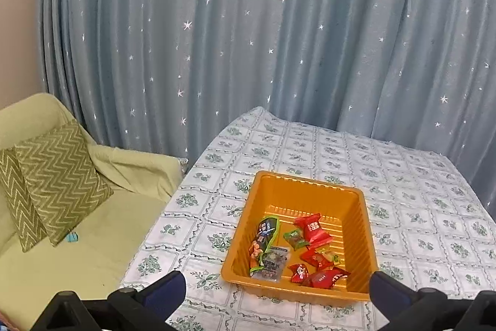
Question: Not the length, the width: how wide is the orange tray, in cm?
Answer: 21.6 centimetres

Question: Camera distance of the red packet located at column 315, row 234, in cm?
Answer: 49.8 centimetres

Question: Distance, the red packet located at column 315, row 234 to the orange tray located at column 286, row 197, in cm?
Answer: 10.9 centimetres

